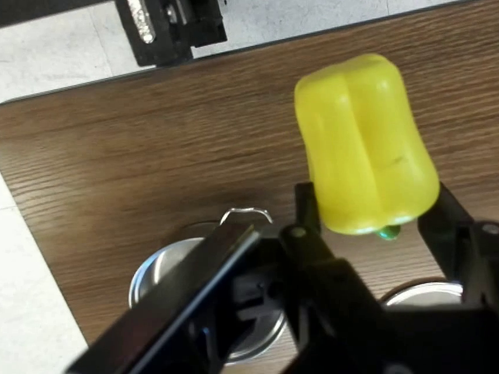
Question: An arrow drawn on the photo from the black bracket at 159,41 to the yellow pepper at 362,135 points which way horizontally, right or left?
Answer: Right

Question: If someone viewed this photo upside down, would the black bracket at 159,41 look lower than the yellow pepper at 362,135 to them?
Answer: Yes

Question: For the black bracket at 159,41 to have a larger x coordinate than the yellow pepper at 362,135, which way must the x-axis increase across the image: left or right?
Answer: Left

